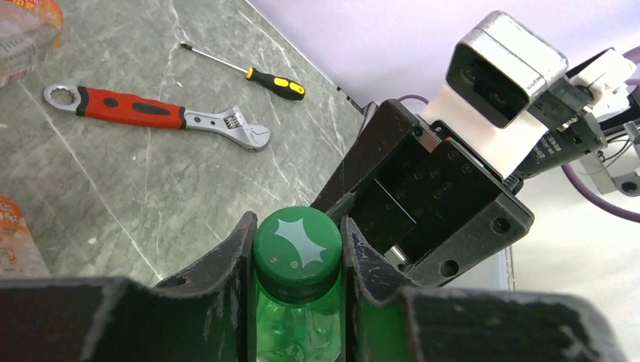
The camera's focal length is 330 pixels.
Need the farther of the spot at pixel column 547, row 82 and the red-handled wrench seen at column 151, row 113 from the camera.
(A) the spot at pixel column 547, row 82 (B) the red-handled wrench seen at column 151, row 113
(B) the red-handled wrench seen at column 151, row 113

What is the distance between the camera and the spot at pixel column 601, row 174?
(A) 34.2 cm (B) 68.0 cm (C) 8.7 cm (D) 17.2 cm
(B) 68.0 cm

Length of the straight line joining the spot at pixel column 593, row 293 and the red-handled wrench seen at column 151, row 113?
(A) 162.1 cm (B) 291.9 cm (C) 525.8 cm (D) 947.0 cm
(A) 162.1 cm

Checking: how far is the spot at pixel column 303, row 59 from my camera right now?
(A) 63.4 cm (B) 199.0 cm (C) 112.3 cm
(A) 63.4 cm

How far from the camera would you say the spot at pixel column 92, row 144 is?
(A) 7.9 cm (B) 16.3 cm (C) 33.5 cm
(C) 33.5 cm

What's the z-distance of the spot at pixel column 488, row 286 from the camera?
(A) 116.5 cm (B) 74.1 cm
(B) 74.1 cm

